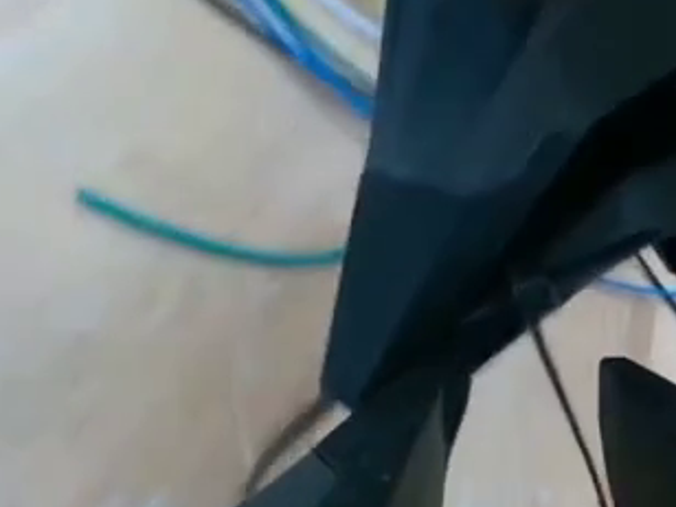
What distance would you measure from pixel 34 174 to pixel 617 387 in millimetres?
146

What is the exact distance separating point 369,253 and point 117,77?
126 millimetres

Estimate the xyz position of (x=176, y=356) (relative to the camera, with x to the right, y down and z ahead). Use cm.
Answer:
(-3.7, 2.5, 17.6)

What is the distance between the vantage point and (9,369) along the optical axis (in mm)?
158

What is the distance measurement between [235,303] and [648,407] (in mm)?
126

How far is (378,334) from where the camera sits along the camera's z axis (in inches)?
4.10

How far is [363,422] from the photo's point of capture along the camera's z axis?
8.1 centimetres

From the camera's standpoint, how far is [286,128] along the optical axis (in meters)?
0.23

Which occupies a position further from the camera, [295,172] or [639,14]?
[295,172]

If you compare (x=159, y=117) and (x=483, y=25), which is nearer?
(x=483, y=25)

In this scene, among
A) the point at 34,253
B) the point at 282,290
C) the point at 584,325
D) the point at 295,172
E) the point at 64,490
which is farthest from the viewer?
the point at 584,325

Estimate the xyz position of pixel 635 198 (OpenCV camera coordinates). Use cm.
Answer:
(4.7, -0.9, 10.8)

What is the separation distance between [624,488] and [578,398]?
0.16 metres

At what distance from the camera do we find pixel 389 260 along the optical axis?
0.347 ft

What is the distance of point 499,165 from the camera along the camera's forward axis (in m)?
0.10

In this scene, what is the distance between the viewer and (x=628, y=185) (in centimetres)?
10.7

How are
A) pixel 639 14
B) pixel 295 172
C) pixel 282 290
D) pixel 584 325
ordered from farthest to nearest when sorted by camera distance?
1. pixel 584 325
2. pixel 295 172
3. pixel 282 290
4. pixel 639 14

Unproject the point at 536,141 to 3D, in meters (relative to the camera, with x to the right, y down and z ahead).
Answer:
(0.028, -0.016, 0.097)

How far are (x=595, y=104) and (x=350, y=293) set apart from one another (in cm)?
4.6

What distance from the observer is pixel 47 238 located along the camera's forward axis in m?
0.17

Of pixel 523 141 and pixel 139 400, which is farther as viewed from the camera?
pixel 139 400

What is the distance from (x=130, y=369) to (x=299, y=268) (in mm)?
55

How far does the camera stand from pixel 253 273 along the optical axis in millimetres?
197
